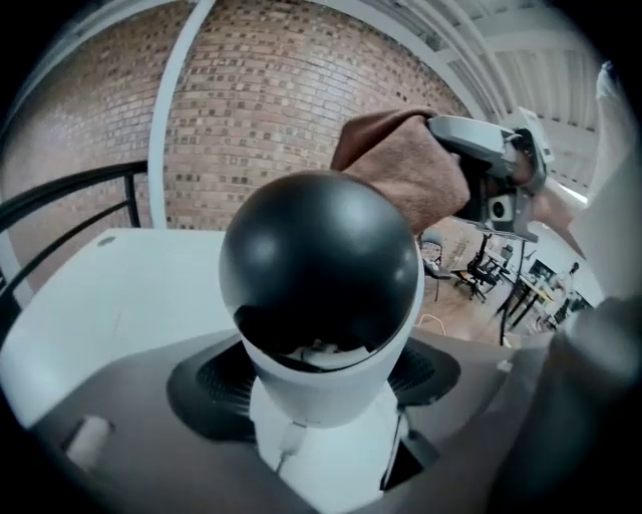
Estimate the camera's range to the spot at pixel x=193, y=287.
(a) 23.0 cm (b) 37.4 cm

(a) 23.0 cm

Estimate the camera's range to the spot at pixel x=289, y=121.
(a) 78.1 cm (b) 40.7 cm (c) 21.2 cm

(a) 78.1 cm

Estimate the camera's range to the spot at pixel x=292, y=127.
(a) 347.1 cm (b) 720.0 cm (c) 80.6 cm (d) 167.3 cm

(c) 80.6 cm

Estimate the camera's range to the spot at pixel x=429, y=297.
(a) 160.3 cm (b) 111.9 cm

(a) 160.3 cm

